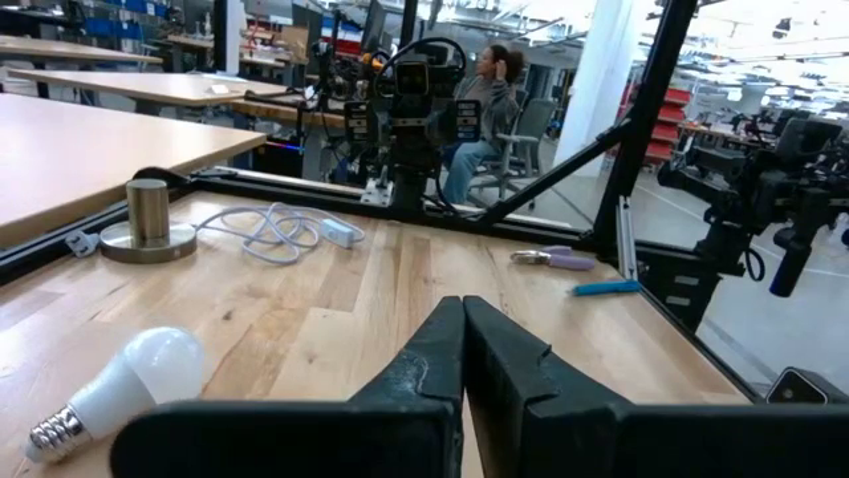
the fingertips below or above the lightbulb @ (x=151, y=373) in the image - Above
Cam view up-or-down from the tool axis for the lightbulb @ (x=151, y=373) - Down
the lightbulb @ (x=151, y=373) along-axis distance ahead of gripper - 0.12 metres
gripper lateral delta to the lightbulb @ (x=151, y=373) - Left by 0.18 metres
